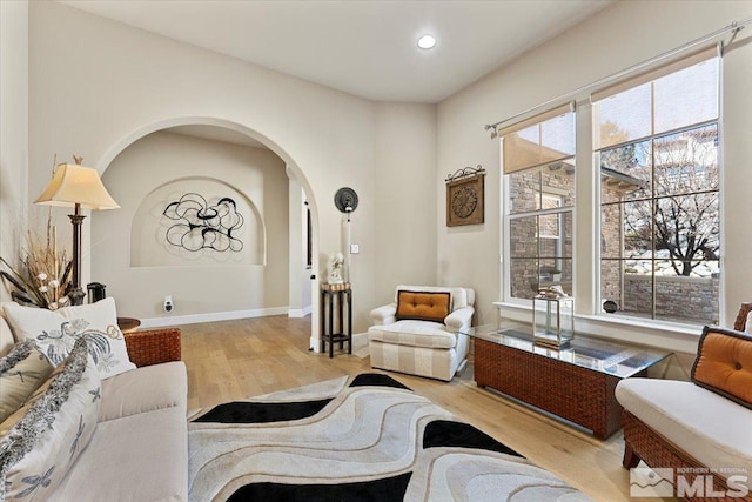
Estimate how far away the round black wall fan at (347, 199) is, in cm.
383.0
